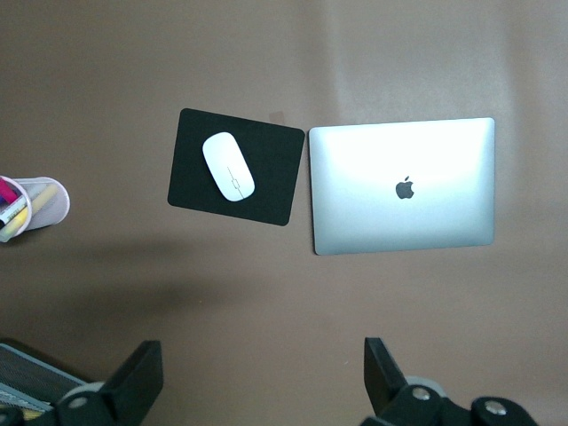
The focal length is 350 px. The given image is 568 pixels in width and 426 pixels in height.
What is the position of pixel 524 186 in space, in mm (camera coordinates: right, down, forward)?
(399, -51, 573)

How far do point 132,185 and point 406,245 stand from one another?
1.548 feet

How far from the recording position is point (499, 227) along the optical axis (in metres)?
0.58

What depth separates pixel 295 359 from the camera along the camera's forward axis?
611mm

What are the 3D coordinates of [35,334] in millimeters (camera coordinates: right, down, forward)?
(-445, 208, 605)

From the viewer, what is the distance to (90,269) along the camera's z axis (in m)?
0.59

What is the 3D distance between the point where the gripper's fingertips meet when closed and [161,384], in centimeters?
4.8

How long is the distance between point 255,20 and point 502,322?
2.170ft

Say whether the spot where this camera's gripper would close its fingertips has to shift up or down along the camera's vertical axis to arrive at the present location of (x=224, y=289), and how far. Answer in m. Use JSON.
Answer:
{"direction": "down", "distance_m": 0.064}

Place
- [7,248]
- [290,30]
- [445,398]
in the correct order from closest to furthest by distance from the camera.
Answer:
1. [445,398]
2. [290,30]
3. [7,248]

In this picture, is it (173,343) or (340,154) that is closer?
(340,154)

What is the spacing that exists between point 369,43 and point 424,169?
8.76 inches

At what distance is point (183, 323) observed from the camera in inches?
23.72

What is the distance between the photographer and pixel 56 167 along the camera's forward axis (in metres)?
0.57

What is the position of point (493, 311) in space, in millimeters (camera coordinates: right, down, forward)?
(364, 167, 600)

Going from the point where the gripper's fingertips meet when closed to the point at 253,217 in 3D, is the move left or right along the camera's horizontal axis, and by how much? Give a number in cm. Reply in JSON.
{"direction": "left", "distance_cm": 4.6}

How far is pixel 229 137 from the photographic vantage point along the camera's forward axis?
1.803 ft

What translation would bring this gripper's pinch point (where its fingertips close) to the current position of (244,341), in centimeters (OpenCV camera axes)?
(-6.4, 15.8, 44.2)

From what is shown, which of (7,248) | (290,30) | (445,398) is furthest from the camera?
(7,248)

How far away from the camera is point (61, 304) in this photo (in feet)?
1.96

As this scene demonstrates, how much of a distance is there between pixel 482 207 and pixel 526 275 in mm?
148

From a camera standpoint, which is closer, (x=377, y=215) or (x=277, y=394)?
(x=377, y=215)

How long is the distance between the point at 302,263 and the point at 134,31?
0.46m

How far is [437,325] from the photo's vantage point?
0.60 m

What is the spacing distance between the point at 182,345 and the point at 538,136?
702 millimetres

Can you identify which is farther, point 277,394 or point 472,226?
point 277,394

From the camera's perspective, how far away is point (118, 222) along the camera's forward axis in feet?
1.91
